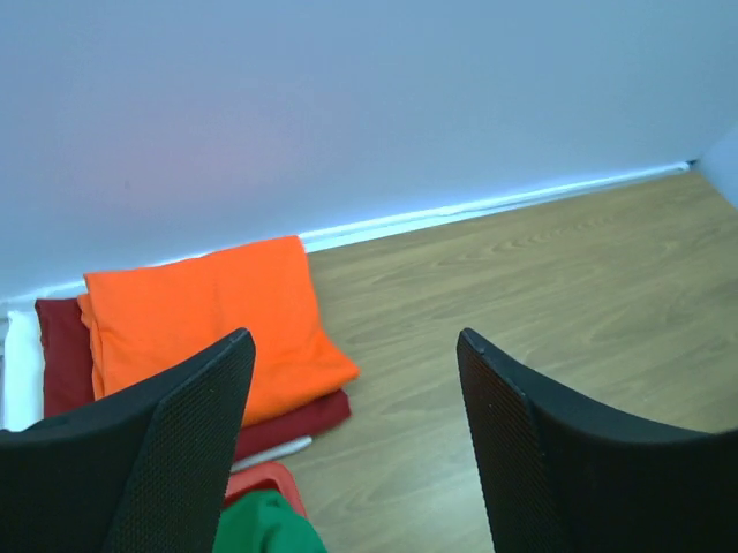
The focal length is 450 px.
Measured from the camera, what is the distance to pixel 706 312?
645 mm

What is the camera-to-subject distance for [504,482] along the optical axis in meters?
0.099

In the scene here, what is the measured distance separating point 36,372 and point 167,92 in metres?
0.296

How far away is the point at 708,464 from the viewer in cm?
4.3

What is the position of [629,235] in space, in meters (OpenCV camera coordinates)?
(0.409, -0.074, 0.713)

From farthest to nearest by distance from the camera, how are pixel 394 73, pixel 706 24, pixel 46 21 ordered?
pixel 706 24, pixel 394 73, pixel 46 21

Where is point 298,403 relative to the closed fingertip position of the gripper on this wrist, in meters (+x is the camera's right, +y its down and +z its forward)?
(-0.064, 0.097, 0.279)

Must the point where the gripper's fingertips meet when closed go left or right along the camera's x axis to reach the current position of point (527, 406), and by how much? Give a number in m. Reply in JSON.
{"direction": "right", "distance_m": 0.036}

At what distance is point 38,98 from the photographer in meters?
0.359

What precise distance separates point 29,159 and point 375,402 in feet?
1.337

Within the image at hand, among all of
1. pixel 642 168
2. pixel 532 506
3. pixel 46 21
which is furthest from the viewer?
pixel 642 168

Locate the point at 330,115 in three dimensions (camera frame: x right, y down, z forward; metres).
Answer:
(-0.044, -0.176, 0.476)

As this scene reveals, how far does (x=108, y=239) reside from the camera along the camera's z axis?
1.661 feet

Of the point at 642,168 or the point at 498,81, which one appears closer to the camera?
the point at 498,81

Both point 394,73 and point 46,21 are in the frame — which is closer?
point 46,21

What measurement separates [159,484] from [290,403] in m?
0.348

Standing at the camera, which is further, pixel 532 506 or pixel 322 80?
pixel 322 80

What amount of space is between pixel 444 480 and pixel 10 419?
41.9 cm

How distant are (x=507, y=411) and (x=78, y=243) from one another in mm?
540

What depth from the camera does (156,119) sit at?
41.0cm

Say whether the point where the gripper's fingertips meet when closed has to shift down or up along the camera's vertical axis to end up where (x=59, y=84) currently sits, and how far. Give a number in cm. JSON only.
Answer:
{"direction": "up", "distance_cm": 17.7}

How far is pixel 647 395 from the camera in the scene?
21.87 inches

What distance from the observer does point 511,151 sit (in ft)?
2.097

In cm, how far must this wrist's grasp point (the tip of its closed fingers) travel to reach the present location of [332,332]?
39.8

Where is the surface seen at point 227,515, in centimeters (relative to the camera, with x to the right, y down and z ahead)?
(-11.1, 18.0, 34.6)

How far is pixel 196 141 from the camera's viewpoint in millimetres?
444

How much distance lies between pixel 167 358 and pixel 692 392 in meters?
0.624
